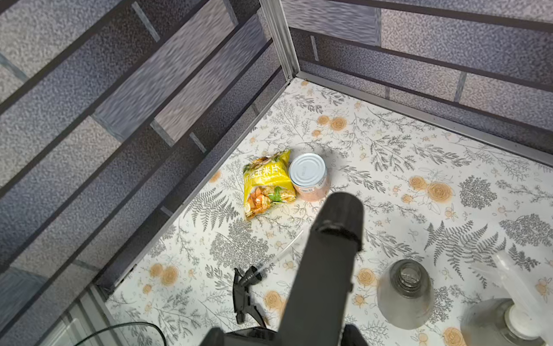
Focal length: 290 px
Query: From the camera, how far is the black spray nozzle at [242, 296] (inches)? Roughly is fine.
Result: 21 in
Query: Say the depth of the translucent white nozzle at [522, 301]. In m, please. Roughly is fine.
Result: 0.27 m
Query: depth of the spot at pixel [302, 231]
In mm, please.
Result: 582 mm
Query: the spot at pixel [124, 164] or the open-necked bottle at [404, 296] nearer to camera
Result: The open-necked bottle at [404, 296]
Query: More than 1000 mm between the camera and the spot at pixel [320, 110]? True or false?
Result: False
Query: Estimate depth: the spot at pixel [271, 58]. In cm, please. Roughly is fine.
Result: 81 cm
